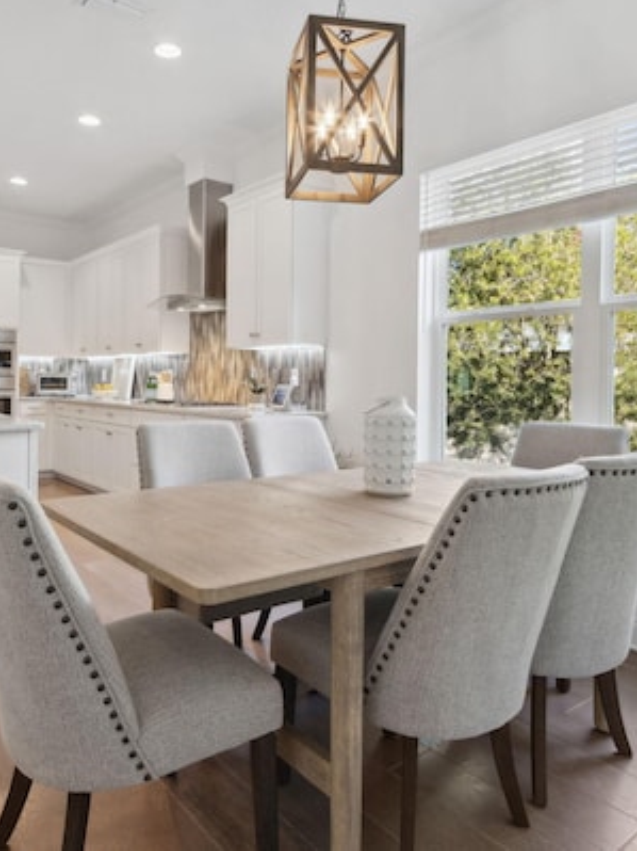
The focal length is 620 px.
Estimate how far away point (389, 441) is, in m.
1.95
